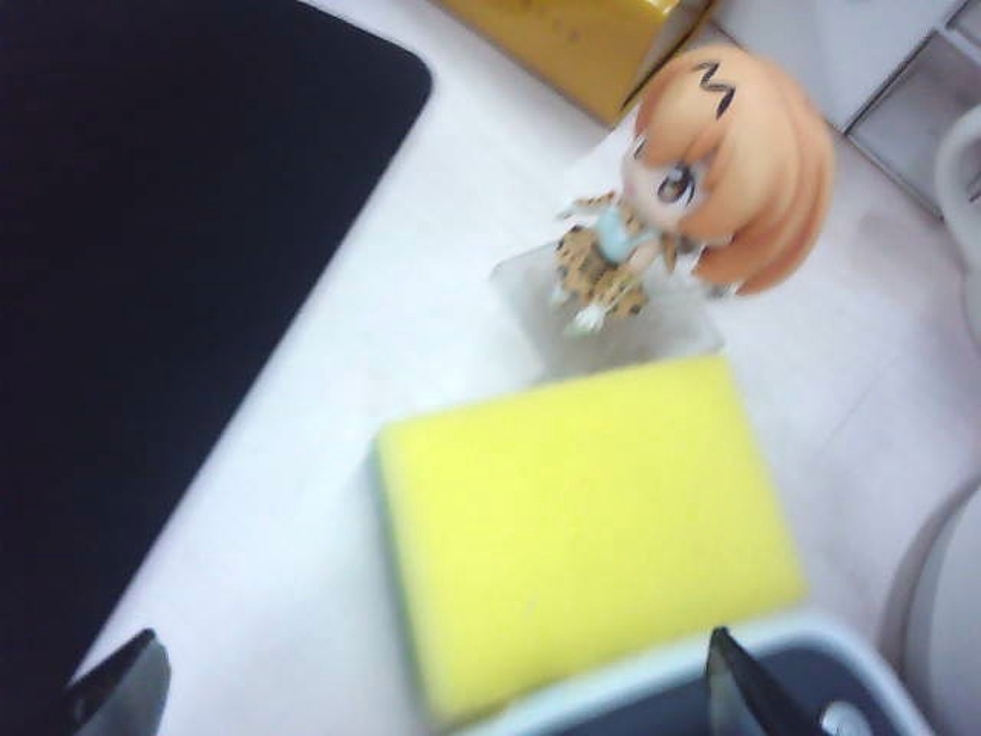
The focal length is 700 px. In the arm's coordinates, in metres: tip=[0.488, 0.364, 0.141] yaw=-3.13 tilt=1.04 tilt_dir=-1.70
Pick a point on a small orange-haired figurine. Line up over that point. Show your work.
Small orange-haired figurine: at (705, 184)
Spot straight below the gripper: (379, 678)
Gap right in the picture: about 0.059 m
Gap up in the picture: about 0.104 m
Picture right, in the arm's axes = (cos(yaw), sin(yaw)) = (cos(-3.13), sin(-3.13)) = (-1.000, -0.012)
Picture up, in the arm's axes = (-sin(yaw), cos(yaw)) = (0.012, -1.000)
Move = gap right * picture right + gap up * picture up = 0.059 * (-1.000, -0.012) + 0.104 * (0.012, -1.000) = (-0.058, -0.105) m
New position = tip + move = (0.488, 0.364) + (-0.058, -0.105) = (0.430, 0.259) m
Distance to move = sqrt((-0.058)^2 + (-0.105)^2) = 0.120 m
Lined up already (within 0.02 m)? 0.120 >= 0.02, so no
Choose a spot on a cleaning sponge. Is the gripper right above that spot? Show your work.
Cleaning sponge: at (590, 538)
Spot straight below the gripper: (379, 678)
Gap right in the picture: about 0.046 m
Gap up in the picture: about 0.031 m
Picture right, in the arm's axes = (cos(yaw), sin(yaw)) = (cos(-3.13), sin(-3.13)) = (-1.000, -0.012)
Picture up, in the arm's axes = (-sin(yaw), cos(yaw)) = (0.012, -1.000)
Move = gap right * picture right + gap up * picture up = 0.046 * (-1.000, -0.012) + 0.031 * (0.012, -1.000) = (-0.046, -0.032) m
New position = tip + move = (0.488, 0.364) + (-0.046, -0.032) = (0.442, 0.332) m
Distance to move = sqrt((-0.046)^2 + (-0.032)^2) = 0.056 m
Lined up (within 0.02 m)? 0.056 >= 0.02, so no
